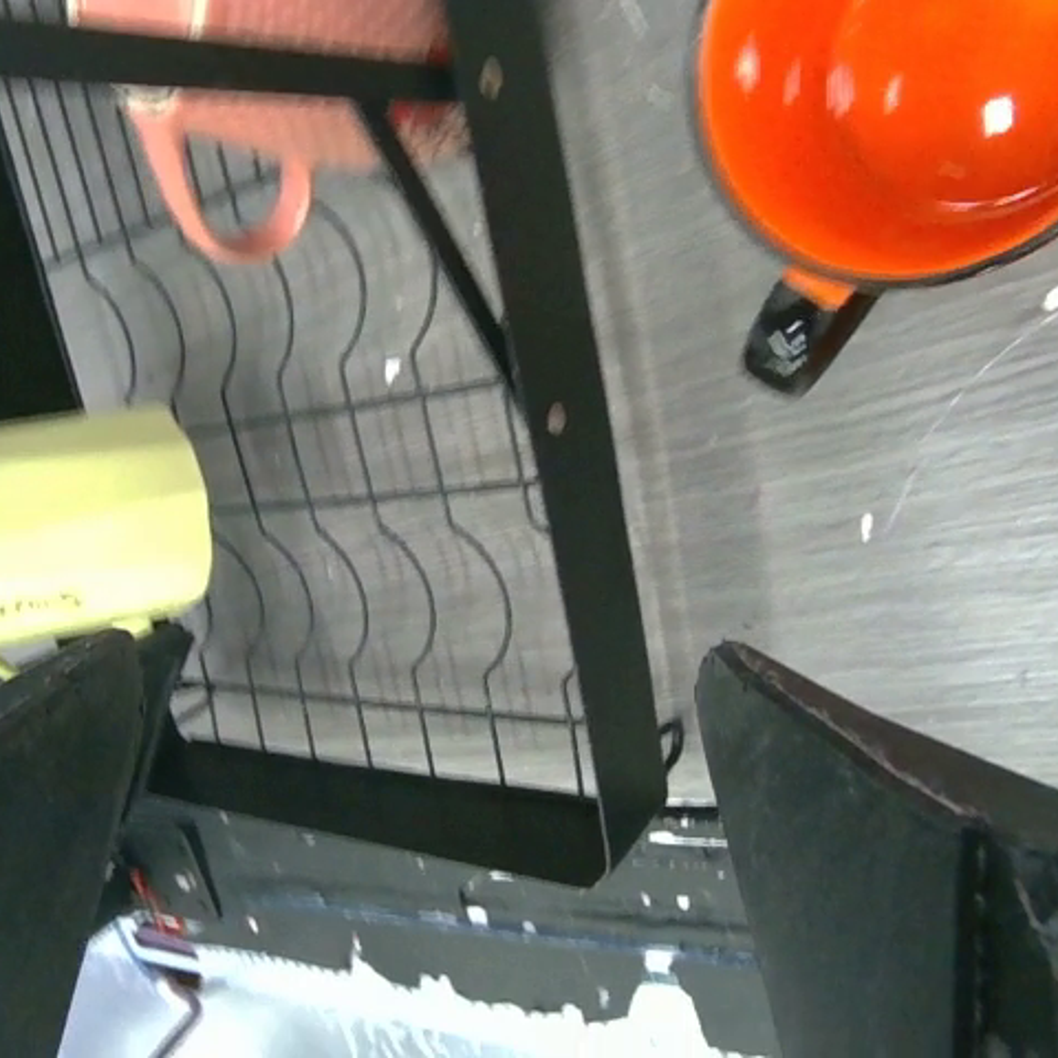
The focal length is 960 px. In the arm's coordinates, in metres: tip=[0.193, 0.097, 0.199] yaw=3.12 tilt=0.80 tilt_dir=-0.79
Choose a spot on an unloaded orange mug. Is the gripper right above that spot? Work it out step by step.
Unloaded orange mug: pixel (924, 126)
Going straight down, the gripper lands at: (795, 427)
Gap right in the image ≈ 0.025 m
Gap up in the image ≈ 0.084 m
Image right, in the arm's axes = (cos(yaw), sin(yaw)) = (cos(3.12), sin(3.12)) = (-1.000, 0.022)
Image up, in the arm's axes = (-sin(yaw), cos(yaw)) = (-0.022, -1.000)
Move = gap right × image right + gap up × image up = 0.025 × (-1.000, 0.022) + 0.084 × (-0.022, -1.000) = (-0.027, -0.083) m
Target = tip + move = (0.193, 0.097) + (-0.027, -0.083) = (0.166, 0.014) m
Distance to move = √((-0.027)² + (-0.083)²) = 0.087 m
Lined up (within 0.02 m)? 0.087 ≥ 0.02, so no
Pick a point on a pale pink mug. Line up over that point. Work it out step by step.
Pale pink mug: pixel (300, 131)
Going straight down, the gripper lands at: (795, 427)
Gap right in the image ≈ -0.104 m
Gap up in the image ≈ 0.083 m
Image right, in the arm's axes = (cos(yaw), sin(yaw)) = (cos(3.12), sin(3.12)) = (-1.000, 0.022)
Image up, in the arm's axes = (-sin(yaw), cos(yaw)) = (-0.022, -1.000)
Move = gap right × image right + gap up × image up = -0.104 × (-1.000, 0.022) + 0.083 × (-0.022, -1.000) = (0.102, -0.085) m
Target = tip + move = (0.193, 0.097) + (0.102, -0.085) = (0.295, 0.012) m
Distance to move = √(0.102² + (-0.085)²) = 0.133 m
Lined up to begin with (within 0.02 m)? 0.133 ≥ 0.02, so no
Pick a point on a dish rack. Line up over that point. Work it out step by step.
Dish rack: pixel (417, 688)
Going straight down, the gripper lands at: (795, 427)
Gap right in the image ≈ -0.133 m
Gap up in the image ≈ -0.128 m
Image right, in the arm's axes = (cos(yaw), sin(yaw)) = (cos(3.12), sin(3.12)) = (-1.000, 0.022)
Image up, in the arm's axes = (-sin(yaw), cos(yaw)) = (-0.022, -1.000)
Move = gap right × image right + gap up × image up = -0.133 × (-1.000, 0.022) + (-0.128) × (-0.022, -1.000) = (0.136, 0.125) m
Target = tip + move = (0.193, 0.097) + (0.136, 0.125) = (0.329, 0.222) m
Distance to move = √(0.136² + 0.125²) = 0.185 m
Lined up to begin with (within 0.02 m)? 0.185 ≥ 0.02, so no
